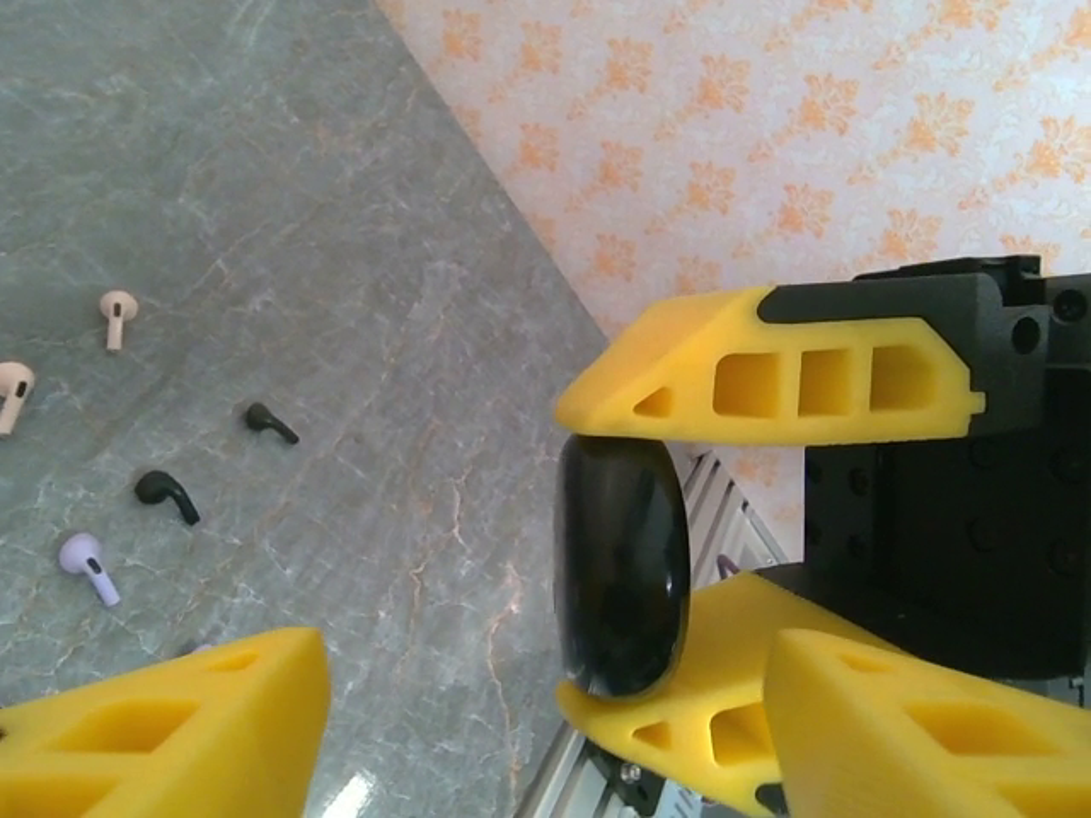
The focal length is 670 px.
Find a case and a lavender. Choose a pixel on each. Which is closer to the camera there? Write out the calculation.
Case: at (623, 571), depth ≈ 10.0 cm
Lavender: at (86, 566), depth ≈ 27.4 cm
Depths: 10.0 < 27.4
Answer: case
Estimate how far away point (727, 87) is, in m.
0.62
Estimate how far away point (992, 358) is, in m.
0.11
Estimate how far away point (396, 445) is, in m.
0.44
